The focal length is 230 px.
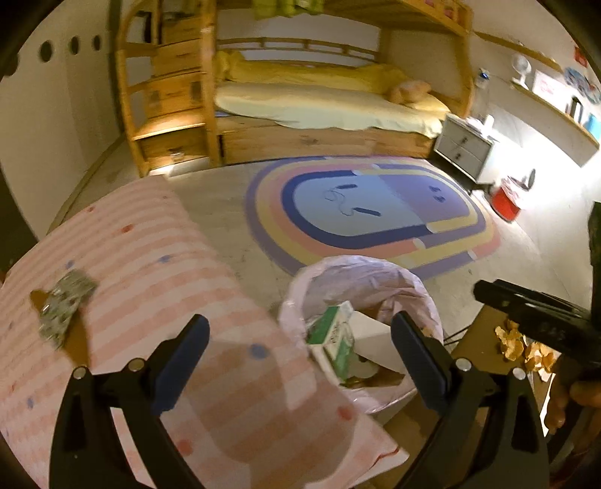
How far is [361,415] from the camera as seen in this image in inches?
5.92

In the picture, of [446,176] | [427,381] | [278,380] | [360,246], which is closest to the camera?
[427,381]

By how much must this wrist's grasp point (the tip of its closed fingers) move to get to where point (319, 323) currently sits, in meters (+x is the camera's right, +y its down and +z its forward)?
(0.032, 0.081, 0.244)

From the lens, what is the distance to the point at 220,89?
1005mm

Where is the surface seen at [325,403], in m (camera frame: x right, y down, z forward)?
(0.019, 0.112, 0.147)

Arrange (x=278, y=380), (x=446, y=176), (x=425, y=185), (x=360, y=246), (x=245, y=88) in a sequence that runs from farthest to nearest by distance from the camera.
1. (x=446, y=176)
2. (x=425, y=185)
3. (x=245, y=88)
4. (x=360, y=246)
5. (x=278, y=380)

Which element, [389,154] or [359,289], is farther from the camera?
[389,154]

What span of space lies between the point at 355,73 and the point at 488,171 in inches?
65.90

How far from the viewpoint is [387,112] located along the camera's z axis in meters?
1.18

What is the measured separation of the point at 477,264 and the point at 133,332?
3.854 feet

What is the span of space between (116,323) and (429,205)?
129.8cm

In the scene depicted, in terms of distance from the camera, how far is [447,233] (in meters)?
0.94

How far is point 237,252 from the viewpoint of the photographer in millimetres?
781

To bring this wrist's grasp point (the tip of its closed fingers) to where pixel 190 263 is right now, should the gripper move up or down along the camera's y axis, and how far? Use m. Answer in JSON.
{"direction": "up", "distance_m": 0.025}

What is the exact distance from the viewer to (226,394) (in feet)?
0.44

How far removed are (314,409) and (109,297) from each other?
0.21 m

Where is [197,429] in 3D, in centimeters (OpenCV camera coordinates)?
(-6.9, 11.8, 11.1)

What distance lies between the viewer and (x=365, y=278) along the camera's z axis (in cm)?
45.3

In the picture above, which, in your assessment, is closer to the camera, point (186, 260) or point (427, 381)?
point (427, 381)

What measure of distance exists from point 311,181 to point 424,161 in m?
1.02

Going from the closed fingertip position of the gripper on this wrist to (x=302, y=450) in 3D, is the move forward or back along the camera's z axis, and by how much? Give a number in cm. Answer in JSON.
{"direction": "back", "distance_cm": 1.9}

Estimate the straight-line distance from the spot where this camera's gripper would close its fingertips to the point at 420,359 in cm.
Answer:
7.2

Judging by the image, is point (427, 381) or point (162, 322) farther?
point (162, 322)

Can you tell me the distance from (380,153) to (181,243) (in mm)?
1487

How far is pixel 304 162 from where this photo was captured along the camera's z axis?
4.077 ft

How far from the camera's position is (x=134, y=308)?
0.543ft

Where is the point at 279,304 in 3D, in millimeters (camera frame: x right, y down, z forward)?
(-60, 147, 660)
